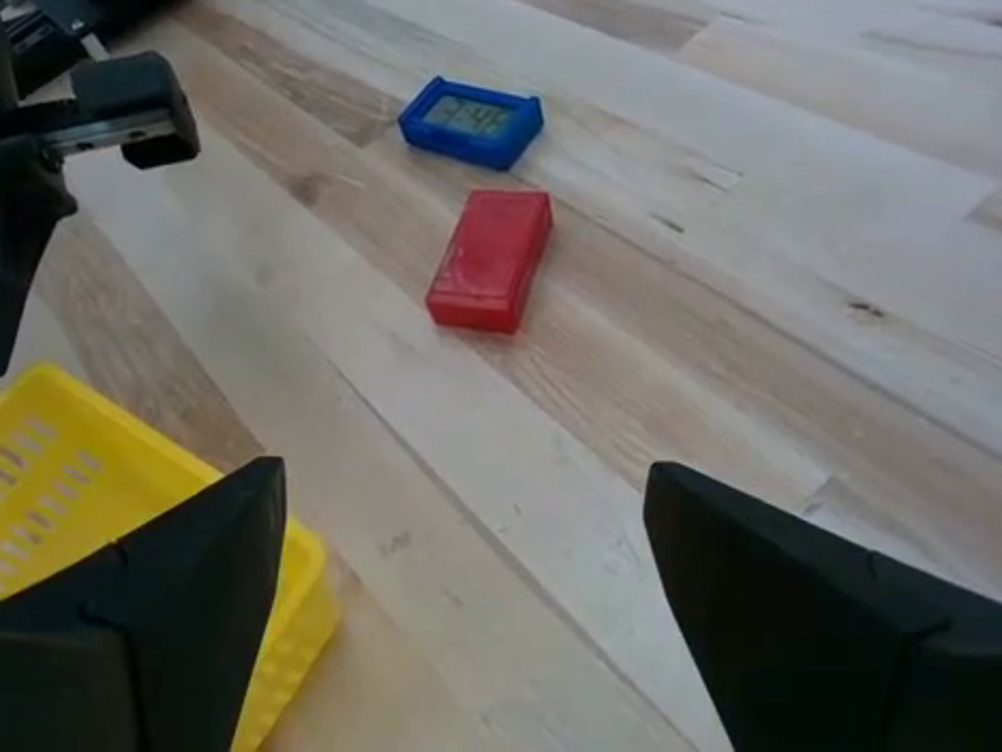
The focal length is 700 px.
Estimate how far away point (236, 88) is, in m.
0.435
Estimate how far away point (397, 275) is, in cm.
31.0
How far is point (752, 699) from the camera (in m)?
0.080
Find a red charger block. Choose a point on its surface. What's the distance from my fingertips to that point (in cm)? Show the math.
Where the fingertips would meet: at (469, 490), depth: about 10.9 cm
Red charger block: at (476, 298), depth: about 26.8 cm
Forward = object depth - fingertip depth = 26.8 - 10.9 = 15.9 cm
Right of the fingertips: about 1.8 cm
Down from the fingertips: about -4.6 cm
Distance = sqrt(forward^2 + right^2 + down^2) = sqrt(15.9^2 + 1.8^2 + (-4.6)^2) = 16.6 cm
